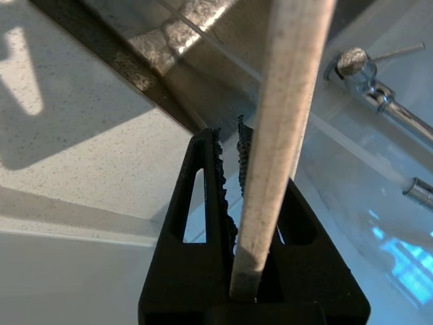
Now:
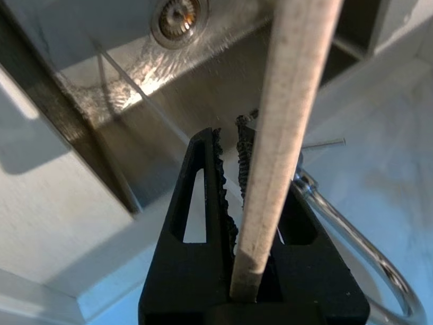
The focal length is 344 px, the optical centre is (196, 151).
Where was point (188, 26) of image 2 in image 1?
out of view
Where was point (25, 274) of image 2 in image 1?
[135, 214]
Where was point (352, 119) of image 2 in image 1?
[431, 12]
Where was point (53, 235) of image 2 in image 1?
[152, 180]
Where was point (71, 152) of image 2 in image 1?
[156, 108]
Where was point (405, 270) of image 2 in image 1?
out of view
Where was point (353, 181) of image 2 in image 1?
out of view
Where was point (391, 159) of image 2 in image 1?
out of view
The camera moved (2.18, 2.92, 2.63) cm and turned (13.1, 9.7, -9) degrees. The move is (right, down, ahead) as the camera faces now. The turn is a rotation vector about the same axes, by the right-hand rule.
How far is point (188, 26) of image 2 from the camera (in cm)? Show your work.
Match in image 1: out of view, so can't triangulate
Depth ≈ 66.6 cm
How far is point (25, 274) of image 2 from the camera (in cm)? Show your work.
Match in image 1: (135, 214)
Lens distortion: small
Without the rotation = (135, 214) rotated by (-13.1, -9.7, 9) degrees = (49, 289)
Shift in x = 49 - 25 = 24 px
Pixels from centre = 49 - 196 = -147 px
Depth = (focal length × move right - pixels from centre × move ahead) / shift = (344 × 2.18 - (-147) × 2.63) / 24 = (749.92 - (-386.61)) / 24 = 1136.53 / 24 = 47.4 cm
